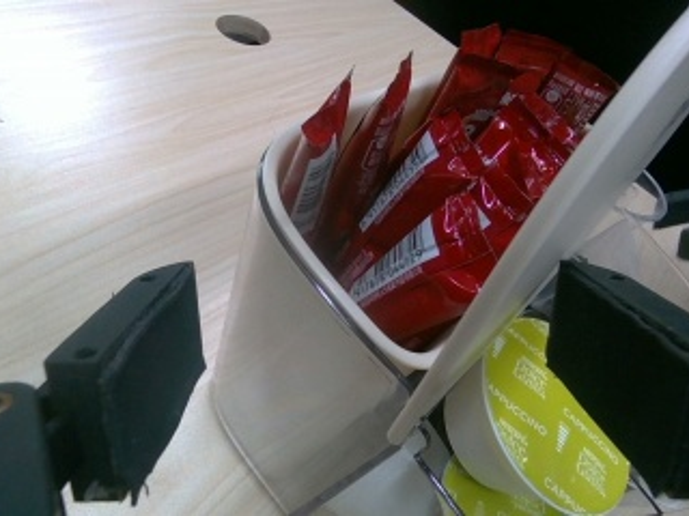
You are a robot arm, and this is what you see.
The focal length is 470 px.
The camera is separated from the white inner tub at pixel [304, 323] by 11.7 centimetres.
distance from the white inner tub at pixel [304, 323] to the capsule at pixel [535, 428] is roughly 6.6 centimetres
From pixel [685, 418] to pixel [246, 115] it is 33.4 centimetres.
